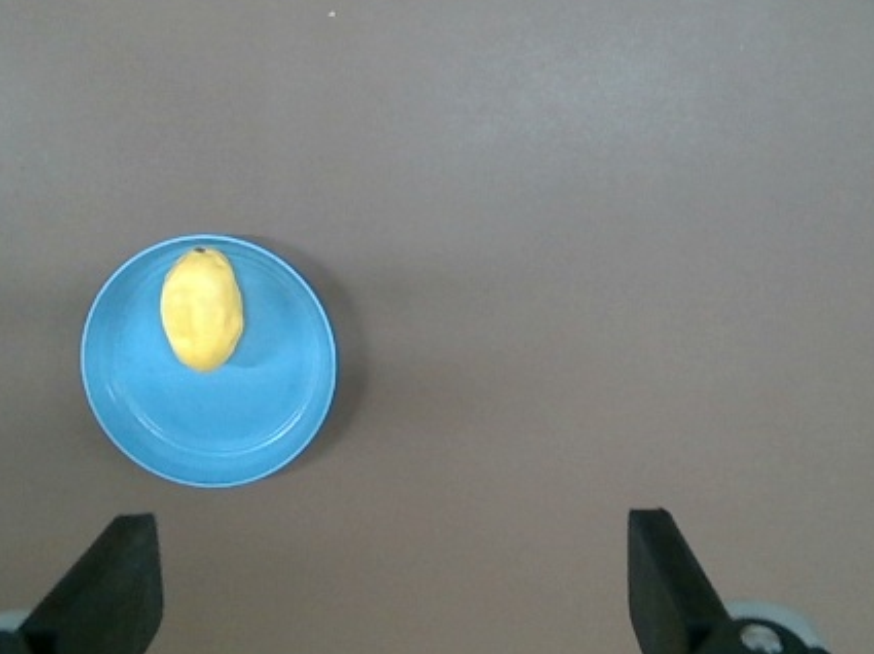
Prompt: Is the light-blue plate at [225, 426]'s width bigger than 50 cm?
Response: No.

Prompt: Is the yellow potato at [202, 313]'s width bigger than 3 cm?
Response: Yes.

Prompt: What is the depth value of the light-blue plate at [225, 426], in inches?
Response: 24.7 in, roughly.

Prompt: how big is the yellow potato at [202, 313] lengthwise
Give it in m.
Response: It's about 0.086 m long.

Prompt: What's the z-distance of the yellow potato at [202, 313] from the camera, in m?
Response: Roughly 0.565 m from the viewpoint.

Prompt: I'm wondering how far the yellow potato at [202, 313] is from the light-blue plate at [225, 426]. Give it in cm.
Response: roughly 11.5 cm

